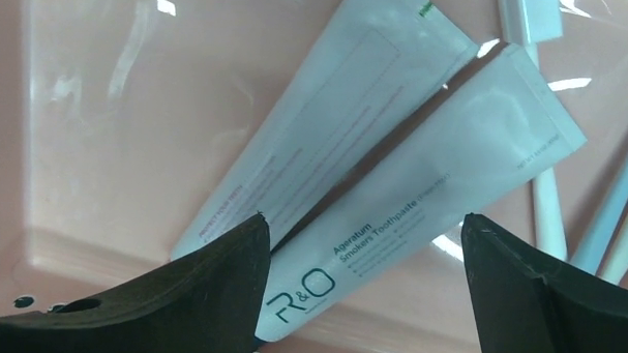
- approach-axis distance from the gripper tips to the silvery-white toothpaste tube located at (501, 131): 0.035 m.
- the silvery-white toothpaste tube located at (501, 131) offset left or right of the fingertips: 0.057 m right.
